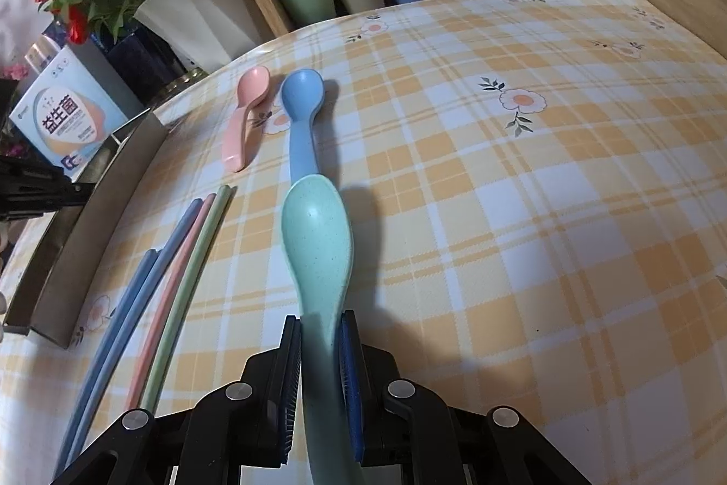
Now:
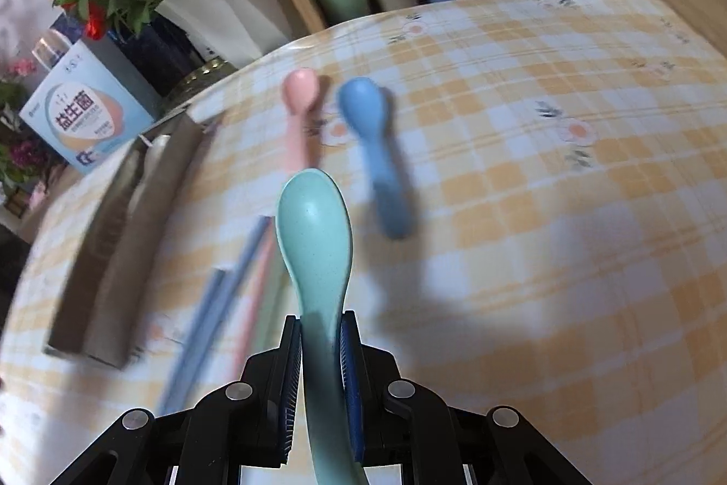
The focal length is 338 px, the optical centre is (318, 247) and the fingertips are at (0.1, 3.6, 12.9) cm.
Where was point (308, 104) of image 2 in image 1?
[257, 98]
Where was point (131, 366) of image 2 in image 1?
[74, 344]
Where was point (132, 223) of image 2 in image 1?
[87, 212]
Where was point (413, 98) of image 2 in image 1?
[357, 86]
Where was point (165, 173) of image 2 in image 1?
[125, 167]
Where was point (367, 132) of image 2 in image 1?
[300, 116]
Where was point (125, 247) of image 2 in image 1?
[78, 235]
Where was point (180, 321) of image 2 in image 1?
[116, 300]
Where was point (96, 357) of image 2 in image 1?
[48, 337]
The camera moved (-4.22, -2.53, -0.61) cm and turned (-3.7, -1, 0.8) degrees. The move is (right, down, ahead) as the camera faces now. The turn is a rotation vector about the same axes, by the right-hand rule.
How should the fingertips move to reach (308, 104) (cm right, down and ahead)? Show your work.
Match in image 1: (257, 98)
Lens distortion: too large to triangulate
Depth by eye ~ 27.4 cm
Right of the camera ~ -0.9 cm
Down from the camera ~ -12.3 cm
From the fingertips = (right, down, depth) - fingertips = (-0.9, -12.3, 27.4) - (0.1, 3.6, 12.9) = (-1.0, -15.9, 14.5) cm
If I closed now, would that point be between the fingertips? no
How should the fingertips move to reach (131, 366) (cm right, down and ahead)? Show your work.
Match in image 1: (74, 344)
Lens distortion: too large to triangulate
Depth by eye ~ 21.4 cm
Right of the camera ~ -14.0 cm
Down from the camera ~ 8.9 cm
From the fingertips = (right, down, depth) - fingertips = (-14.0, 8.9, 21.4) - (0.1, 3.6, 12.9) = (-14.1, 5.3, 8.5) cm
If I closed now, would that point be between the fingertips? no
